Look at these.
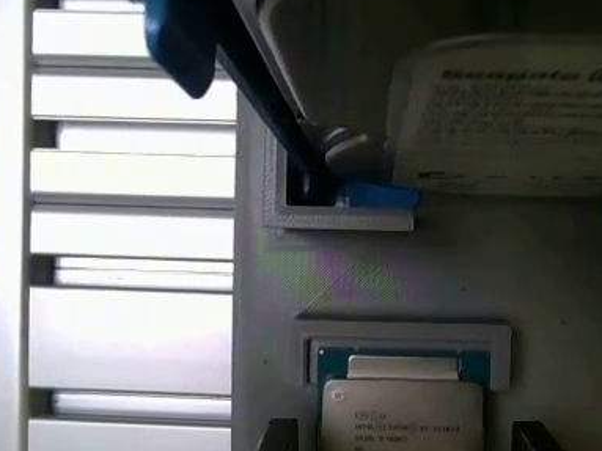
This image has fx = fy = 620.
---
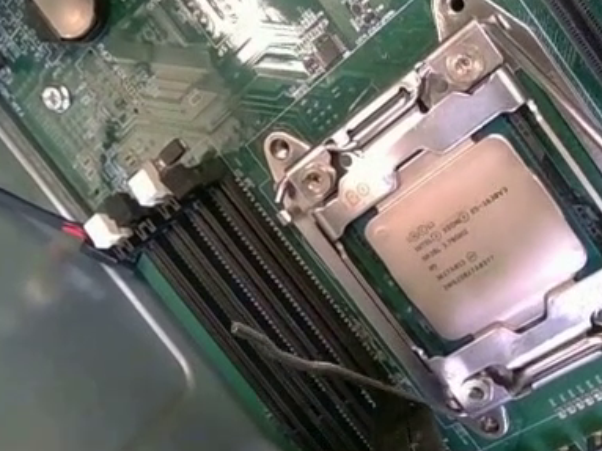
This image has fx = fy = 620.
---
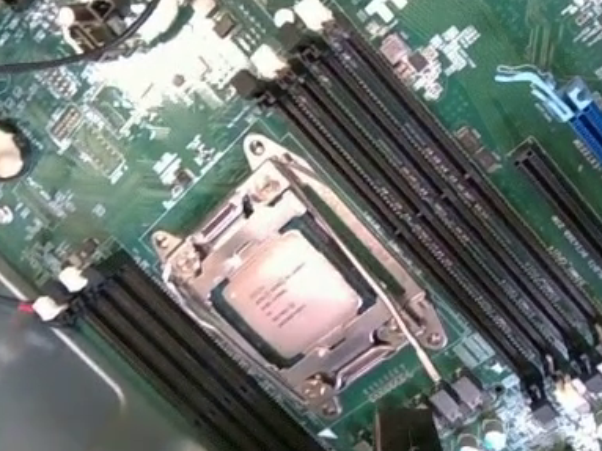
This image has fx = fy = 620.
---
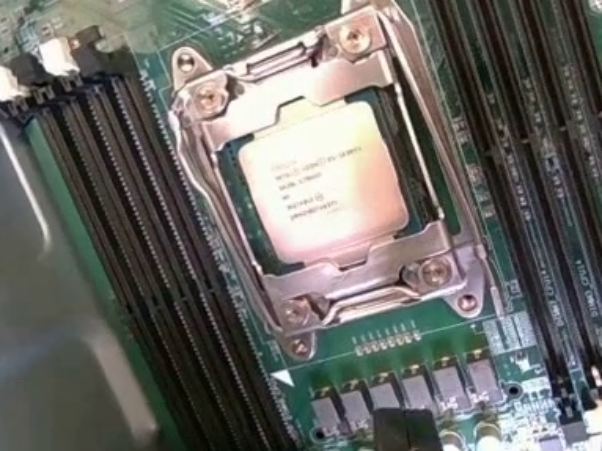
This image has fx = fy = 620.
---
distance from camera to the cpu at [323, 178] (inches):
7
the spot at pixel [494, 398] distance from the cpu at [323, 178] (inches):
3
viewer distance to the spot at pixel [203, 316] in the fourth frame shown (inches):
8
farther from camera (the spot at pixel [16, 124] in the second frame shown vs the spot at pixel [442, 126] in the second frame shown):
spot at pixel [16, 124] in the second frame shown
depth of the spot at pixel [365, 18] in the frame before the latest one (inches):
8
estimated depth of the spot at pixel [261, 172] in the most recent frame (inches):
7
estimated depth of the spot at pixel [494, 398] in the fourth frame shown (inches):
7
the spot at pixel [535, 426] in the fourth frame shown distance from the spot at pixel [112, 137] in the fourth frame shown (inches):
6
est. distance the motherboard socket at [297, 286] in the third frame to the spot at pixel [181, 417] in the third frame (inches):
4
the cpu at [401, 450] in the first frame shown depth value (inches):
6
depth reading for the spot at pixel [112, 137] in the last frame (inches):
8
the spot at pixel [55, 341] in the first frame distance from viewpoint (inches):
7
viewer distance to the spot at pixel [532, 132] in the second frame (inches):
5
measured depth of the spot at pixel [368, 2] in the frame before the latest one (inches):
8
